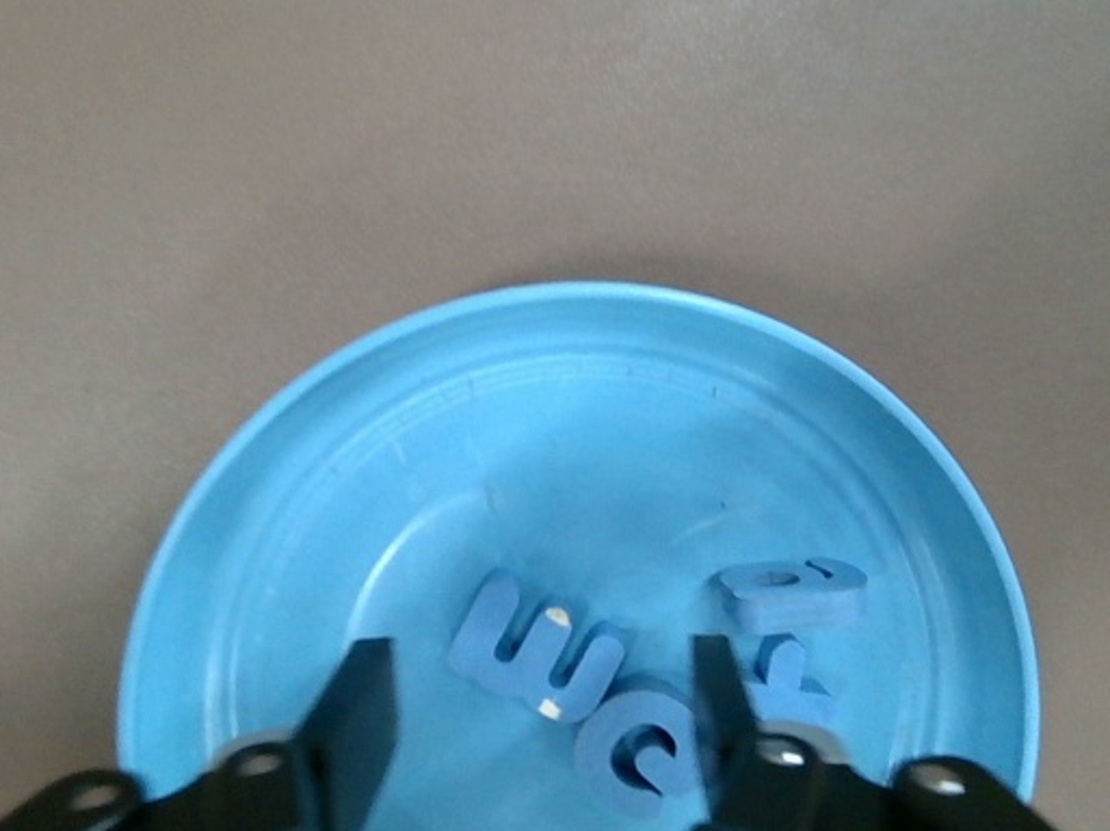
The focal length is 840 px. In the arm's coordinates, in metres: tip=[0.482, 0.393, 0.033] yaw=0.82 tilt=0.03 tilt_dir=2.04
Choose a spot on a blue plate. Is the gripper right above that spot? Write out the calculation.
Blue plate: at (613, 442)
Going straight down, the gripper lands at: (545, 617)
Error right in the picture ~ 0.016 m
Error up in the picture ~ 0.040 m
Picture right, in the arm's axes = (cos(yaw), sin(yaw)) = (cos(0.82), sin(0.82)) = (0.682, 0.731)
Picture up, in the arm's axes = (-sin(yaw), cos(yaw)) = (-0.731, 0.682)
Move = error right * picture right + error up * picture up = 0.016 * (0.682, 0.731) + 0.040 * (-0.731, 0.682) = (-0.018, 0.039) m
Target = tip + move = (0.482, 0.393) + (-0.018, 0.039) = (0.464, 0.432) m
Length of the move = sqrt((-0.018)**2 + 0.039**2) = 0.043 m
Lined up (within 0.02 m)? 0.043 >= 0.02, so no
